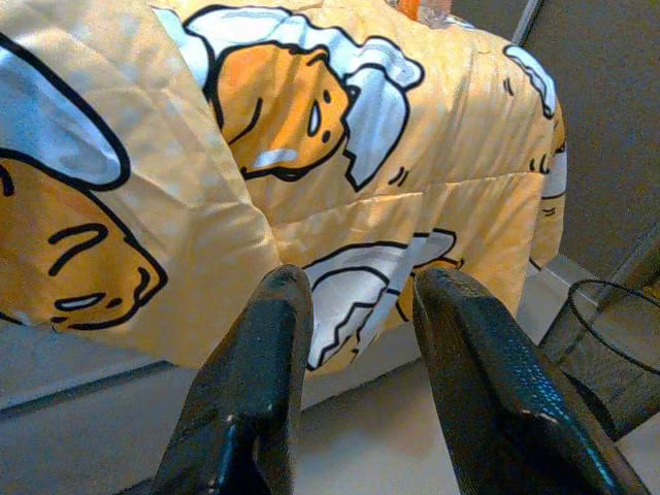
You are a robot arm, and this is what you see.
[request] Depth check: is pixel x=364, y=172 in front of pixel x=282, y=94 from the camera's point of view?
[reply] no
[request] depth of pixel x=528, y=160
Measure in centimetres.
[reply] Roughly 58 cm.
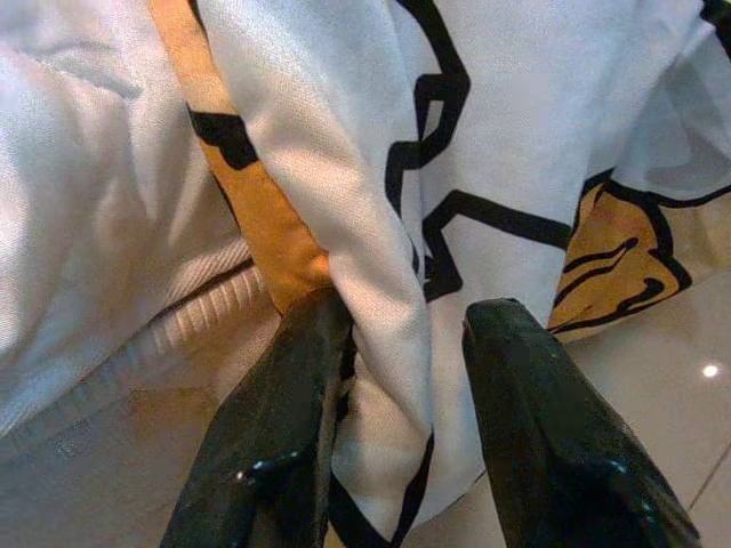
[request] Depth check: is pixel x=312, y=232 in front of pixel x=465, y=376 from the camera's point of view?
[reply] yes
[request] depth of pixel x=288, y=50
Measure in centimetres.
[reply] Roughly 8 cm.
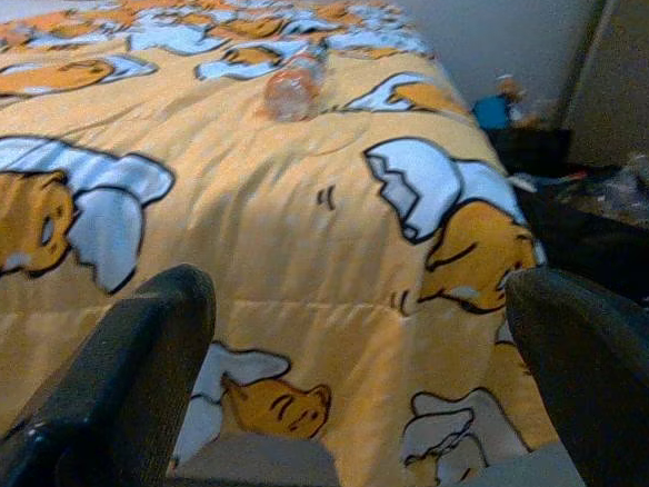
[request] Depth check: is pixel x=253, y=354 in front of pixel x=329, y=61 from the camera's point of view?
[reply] yes
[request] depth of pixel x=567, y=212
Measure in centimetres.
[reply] Roughly 98 cm.
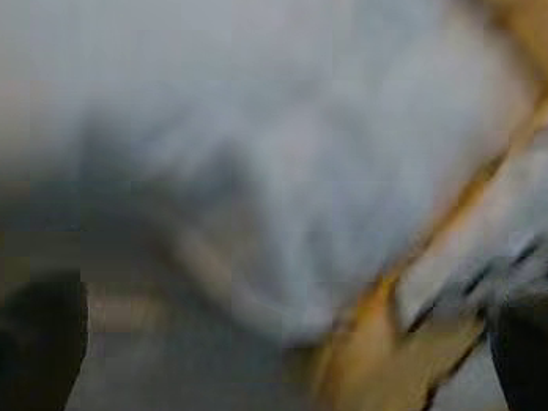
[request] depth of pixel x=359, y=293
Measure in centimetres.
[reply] Roughly 29 cm.
